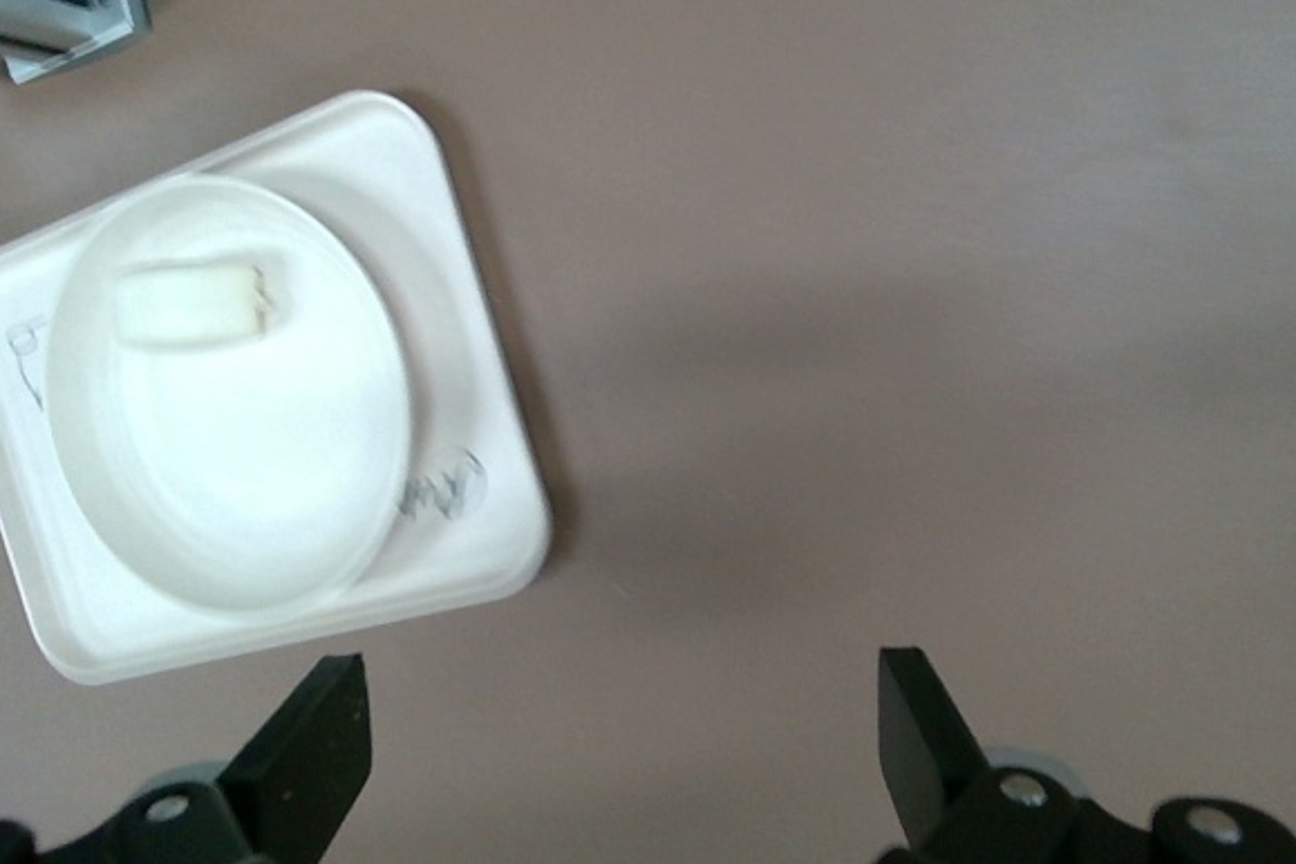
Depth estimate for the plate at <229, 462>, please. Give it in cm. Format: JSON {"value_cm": 41.6}
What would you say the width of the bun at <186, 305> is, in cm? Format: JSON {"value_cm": 3.6}
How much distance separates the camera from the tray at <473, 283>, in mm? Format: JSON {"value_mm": 367}
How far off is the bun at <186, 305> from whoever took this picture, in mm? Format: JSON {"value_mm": 378}
